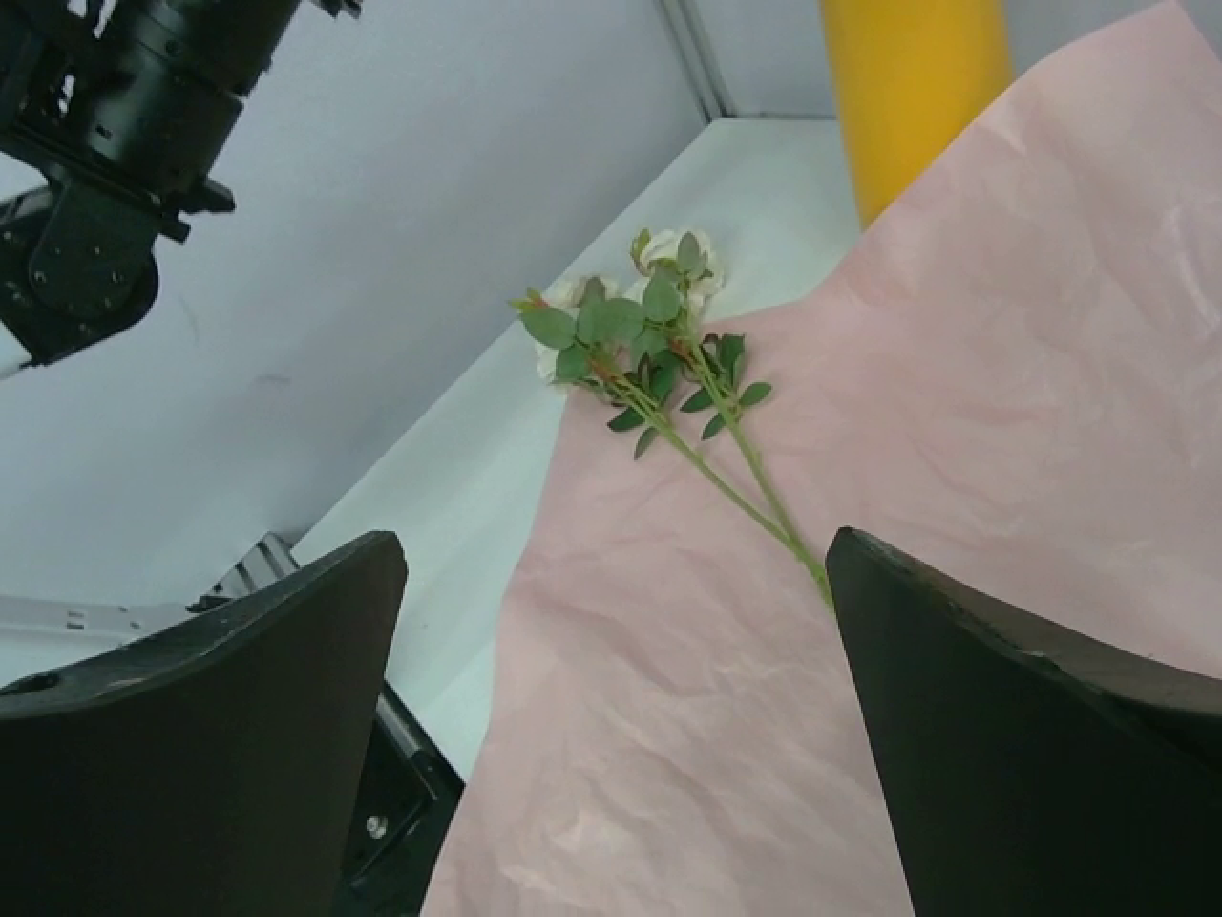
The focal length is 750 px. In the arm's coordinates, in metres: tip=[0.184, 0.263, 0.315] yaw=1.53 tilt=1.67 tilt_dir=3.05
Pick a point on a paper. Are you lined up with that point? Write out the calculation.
Paper: pixel (995, 402)
Spot straight below the gripper: (909, 896)
Offset right in the image ≈ 0.128 m
Offset up in the image ≈ 0.266 m
Image right, in the arm's axes = (cos(yaw), sin(yaw)) = (cos(1.53), sin(1.53)) = (0.041, 0.999)
Image up, in the arm's axes = (-sin(yaw), cos(yaw)) = (-0.999, 0.041)
Move = offset right * image right + offset up * image up = 0.128 * (0.041, 0.999) + 0.266 * (-0.999, 0.041) = (-0.260, 0.139) m
Goal = tip + move = (0.184, 0.263) + (-0.260, 0.139) = (-0.076, 0.402) m
Distance to move = sqrt((-0.260)^2 + 0.139^2) = 0.295 m
Lined up (within 0.02 m)? 0.295 >= 0.02, so no
